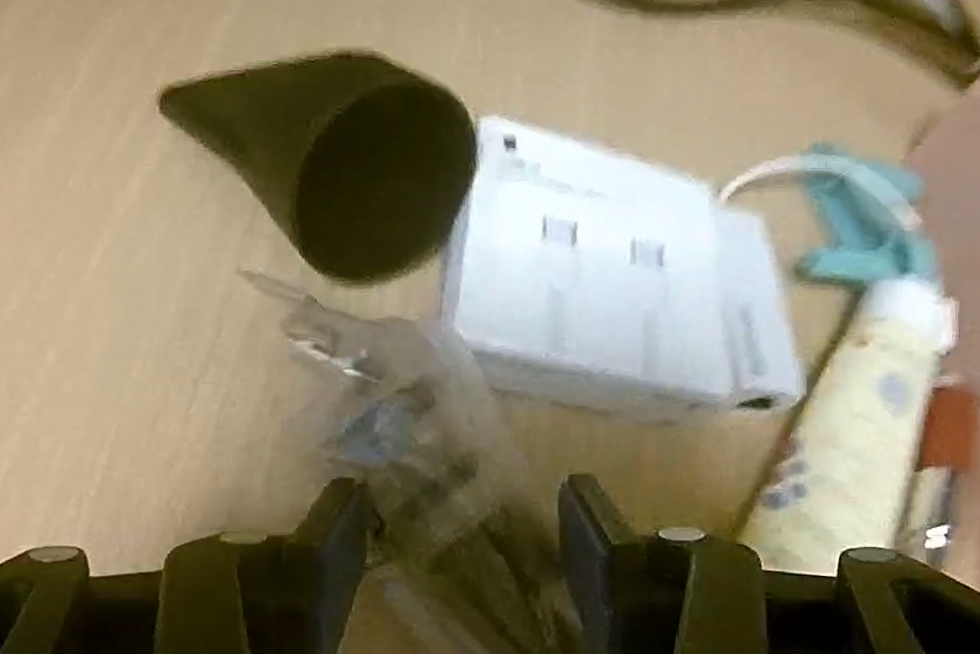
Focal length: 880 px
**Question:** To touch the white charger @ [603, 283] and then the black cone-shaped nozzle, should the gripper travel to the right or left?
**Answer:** Left

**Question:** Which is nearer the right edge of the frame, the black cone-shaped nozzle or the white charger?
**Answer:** The white charger

